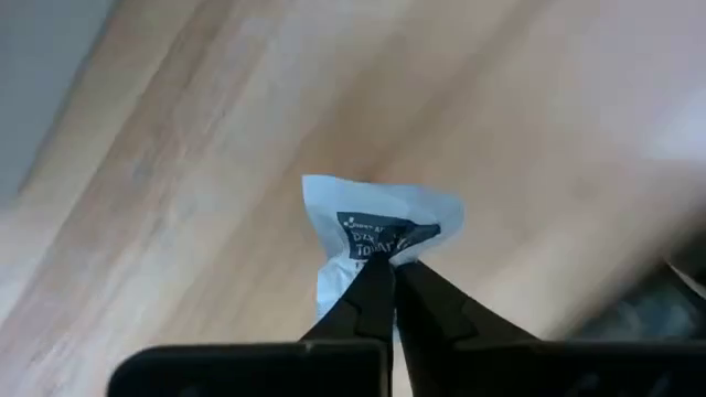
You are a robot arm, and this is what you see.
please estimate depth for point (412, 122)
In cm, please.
11.3 cm

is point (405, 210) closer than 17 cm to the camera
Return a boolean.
True

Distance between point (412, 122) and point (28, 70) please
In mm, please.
111 mm

